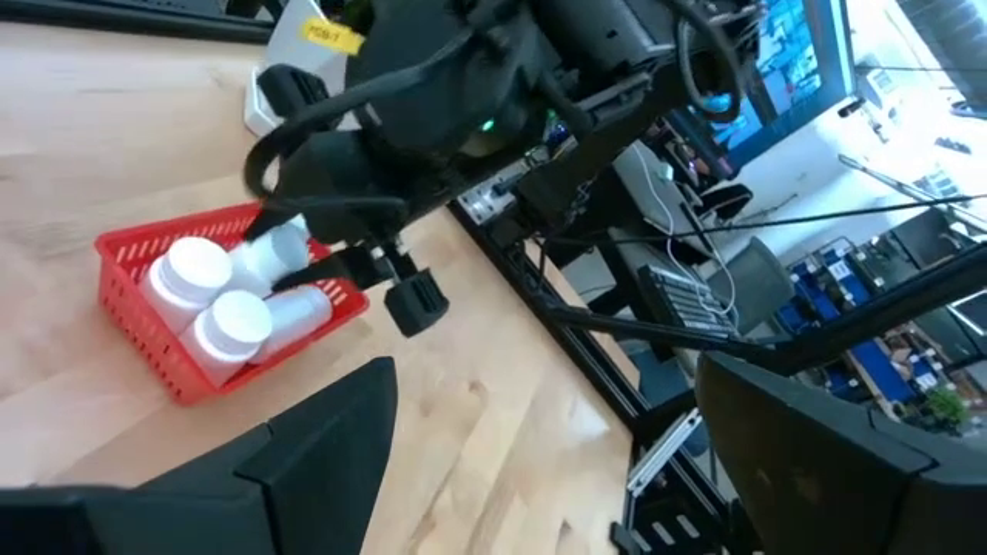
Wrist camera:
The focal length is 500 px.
The red basket @ (128, 247) is out of line with the gripper, and to fix that it must be moved in the image to the right.
Side of the white cylinder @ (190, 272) the gripper is on (as seen in the image): right
